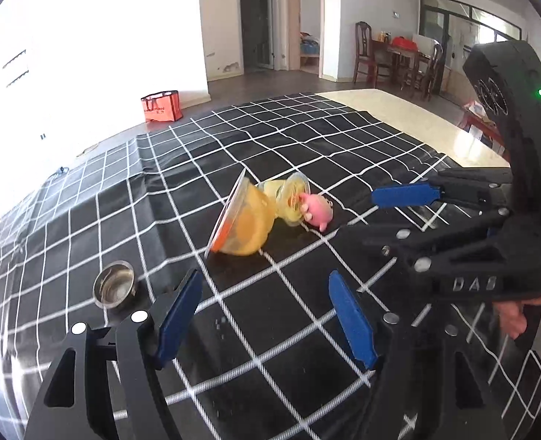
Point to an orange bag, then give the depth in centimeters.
(x=160, y=106), 149.9 centimetres
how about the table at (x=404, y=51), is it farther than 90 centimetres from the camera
Yes.
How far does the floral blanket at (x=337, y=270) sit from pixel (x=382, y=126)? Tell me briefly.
I can't find the floral blanket in this picture.
